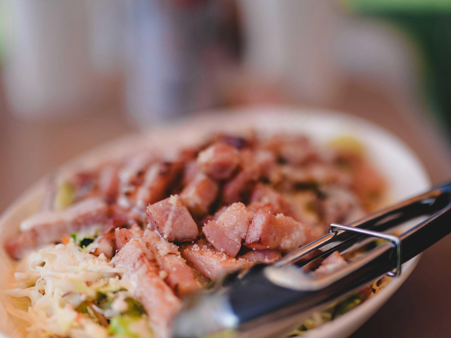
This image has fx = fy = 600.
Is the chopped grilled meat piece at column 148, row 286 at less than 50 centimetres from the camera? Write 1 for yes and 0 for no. 1
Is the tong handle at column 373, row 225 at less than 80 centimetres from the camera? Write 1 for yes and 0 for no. 1
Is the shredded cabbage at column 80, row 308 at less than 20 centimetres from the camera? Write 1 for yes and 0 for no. 0
